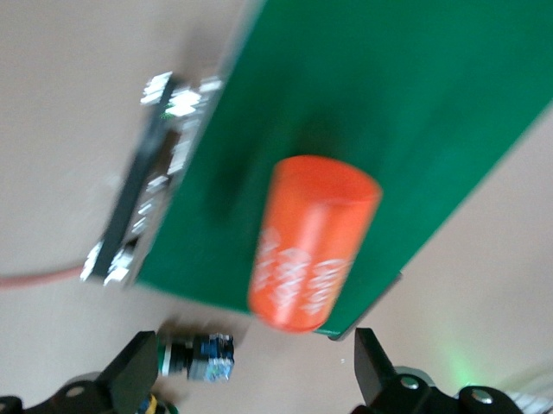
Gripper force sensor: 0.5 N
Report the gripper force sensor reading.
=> 0.5 N
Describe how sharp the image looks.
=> blurry
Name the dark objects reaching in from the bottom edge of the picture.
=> gripper fingers
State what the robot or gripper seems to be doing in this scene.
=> possibly reaching for an orange object
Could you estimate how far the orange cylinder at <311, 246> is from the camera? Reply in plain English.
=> It's 14.9 cm away.
